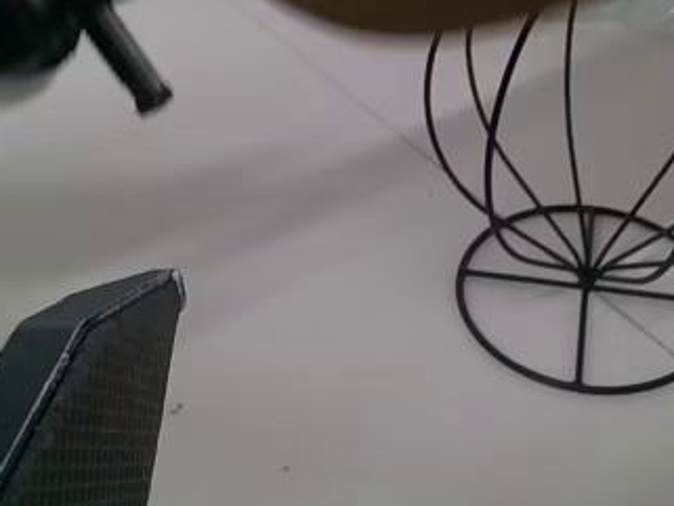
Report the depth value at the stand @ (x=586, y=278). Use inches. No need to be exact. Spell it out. sixteen inches
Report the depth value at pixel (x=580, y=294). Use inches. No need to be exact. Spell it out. sixteen inches
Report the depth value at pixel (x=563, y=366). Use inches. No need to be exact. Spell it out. fourteen inches
